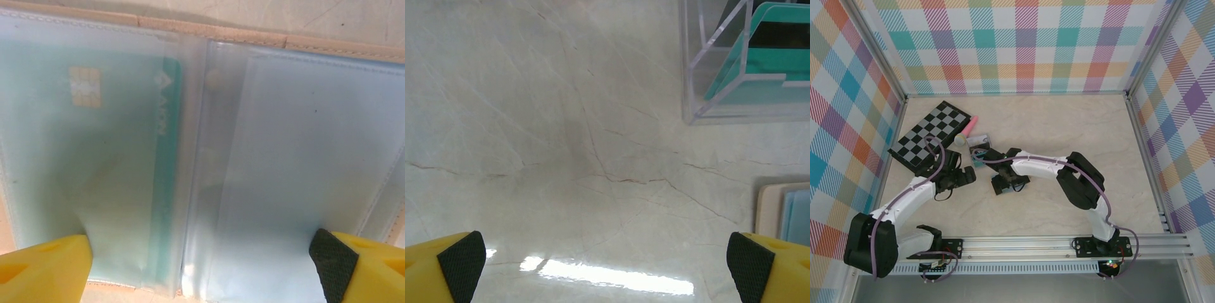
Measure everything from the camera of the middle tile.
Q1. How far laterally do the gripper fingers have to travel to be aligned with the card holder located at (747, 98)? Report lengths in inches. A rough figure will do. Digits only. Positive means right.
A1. 3

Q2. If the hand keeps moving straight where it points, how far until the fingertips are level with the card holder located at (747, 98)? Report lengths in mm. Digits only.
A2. 64

